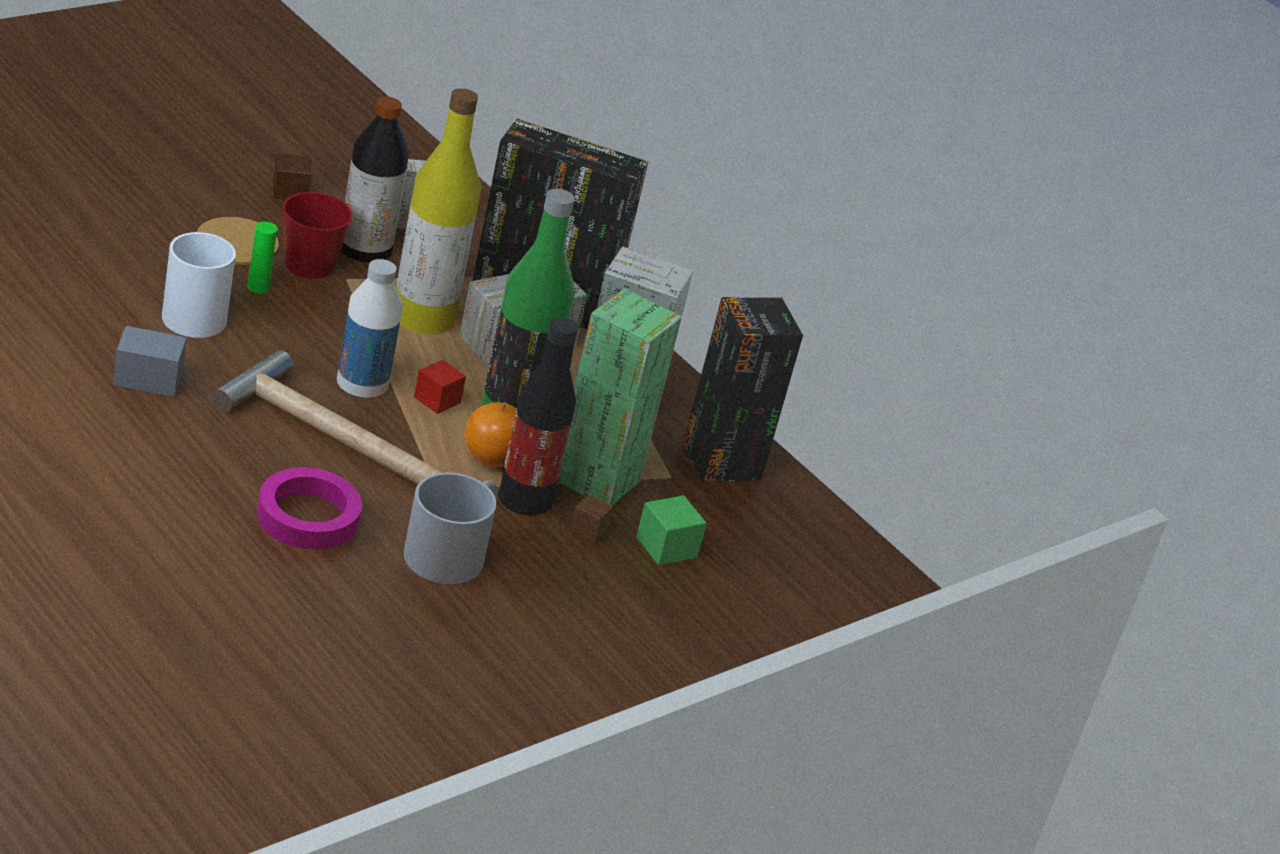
Let me know the depth of the bottle at (440, 225).
A: 9.8 feet
B: 5.1 feet
C: 36.8 feet
D: 19.0 feet

A

Can you tell how far point (440, 537) is from the camera?
A: 8.8 feet
B: 5.0 feet

A

Is the block at (291, 175) out past 5 feet from the camera?
A: No
B: Yes

B

Estimate how far the box at (742, 388) lies from the block at (291, 175) in the physical scene.
A: 2.3 feet
B: 1.3 feet

A

Between the box at (742, 388) and point (786, 398), which is at greater depth?
A: point (786, 398)
B: the box at (742, 388)

A

Can you tell me which is farther away, point (925, 733) or point (593, 306)?
A: point (593, 306)
B: point (925, 733)

A

